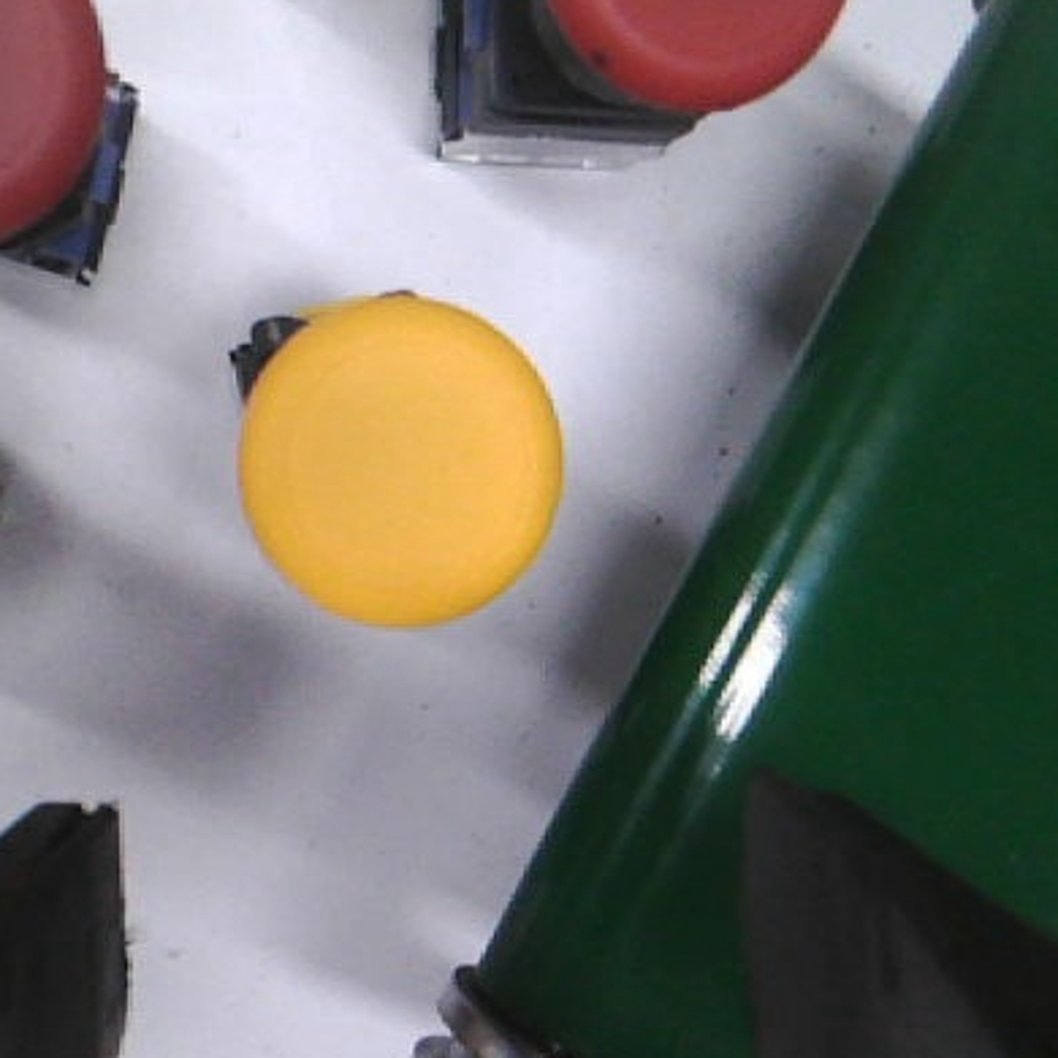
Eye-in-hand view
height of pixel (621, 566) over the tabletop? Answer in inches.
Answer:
0.0 inches
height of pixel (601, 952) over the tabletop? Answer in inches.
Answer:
2.8 inches
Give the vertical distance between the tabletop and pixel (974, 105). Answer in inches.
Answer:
2.5 inches
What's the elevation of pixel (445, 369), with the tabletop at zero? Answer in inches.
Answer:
3.0 inches
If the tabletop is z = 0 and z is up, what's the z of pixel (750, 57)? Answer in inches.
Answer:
2.9 inches
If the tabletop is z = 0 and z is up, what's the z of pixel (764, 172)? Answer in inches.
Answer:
0.0 inches
